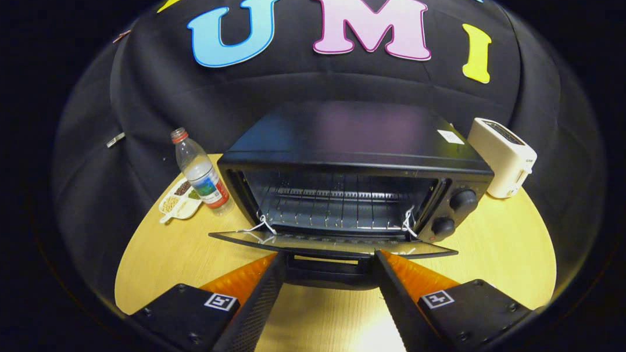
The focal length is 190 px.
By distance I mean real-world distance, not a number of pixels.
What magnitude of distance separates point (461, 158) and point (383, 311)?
25.9 centimetres

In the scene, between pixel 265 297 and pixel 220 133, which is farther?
pixel 220 133

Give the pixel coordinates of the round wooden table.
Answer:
(500, 242)

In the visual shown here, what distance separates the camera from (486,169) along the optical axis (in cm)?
14.6

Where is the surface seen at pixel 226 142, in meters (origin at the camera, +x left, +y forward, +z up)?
(0.354, 0.690, 0.155)

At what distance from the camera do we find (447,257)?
22.3 centimetres

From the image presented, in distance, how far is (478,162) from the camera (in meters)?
0.158

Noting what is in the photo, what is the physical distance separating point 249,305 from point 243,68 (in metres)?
0.651

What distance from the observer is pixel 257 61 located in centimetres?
45.8

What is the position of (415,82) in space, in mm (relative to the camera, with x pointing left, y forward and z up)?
(-309, 443, 334)

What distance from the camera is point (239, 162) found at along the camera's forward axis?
0.201 metres

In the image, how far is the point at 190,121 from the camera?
0.624 m

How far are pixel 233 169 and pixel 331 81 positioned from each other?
0.445 metres

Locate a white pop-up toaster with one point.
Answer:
(503, 157)

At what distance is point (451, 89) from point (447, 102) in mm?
59

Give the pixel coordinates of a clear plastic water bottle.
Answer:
(200, 173)

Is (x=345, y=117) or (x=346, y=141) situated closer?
(x=346, y=141)

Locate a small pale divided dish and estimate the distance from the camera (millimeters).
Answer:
(176, 204), 404 millimeters

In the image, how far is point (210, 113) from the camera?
23.60 inches

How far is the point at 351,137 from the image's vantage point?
218 mm

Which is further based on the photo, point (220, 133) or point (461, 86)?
point (220, 133)
